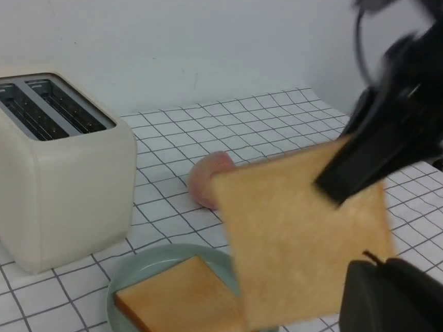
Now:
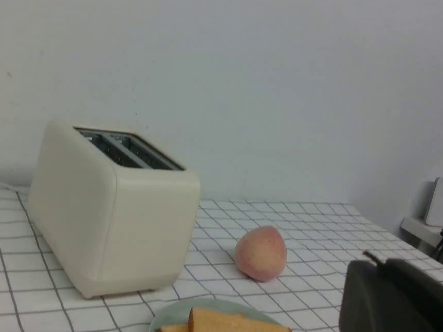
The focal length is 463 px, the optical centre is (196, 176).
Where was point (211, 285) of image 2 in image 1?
[165, 225]
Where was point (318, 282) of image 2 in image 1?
hidden
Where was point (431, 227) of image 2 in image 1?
hidden
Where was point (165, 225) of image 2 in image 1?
[103, 192]
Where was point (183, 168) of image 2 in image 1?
[114, 122]
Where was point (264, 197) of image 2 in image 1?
[218, 99]
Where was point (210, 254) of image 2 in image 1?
[162, 185]
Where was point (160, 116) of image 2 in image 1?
[89, 32]
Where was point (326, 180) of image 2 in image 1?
[281, 70]
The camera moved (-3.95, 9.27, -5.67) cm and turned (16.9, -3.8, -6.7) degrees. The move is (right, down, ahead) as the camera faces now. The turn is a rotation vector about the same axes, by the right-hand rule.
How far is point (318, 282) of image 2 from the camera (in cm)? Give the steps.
Same point in image 1: hidden, so can't triangulate
Depth by eye ≈ 76.8 cm
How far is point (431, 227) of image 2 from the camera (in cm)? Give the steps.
Same point in image 1: hidden, so can't triangulate
Depth by eye ≈ 137.4 cm
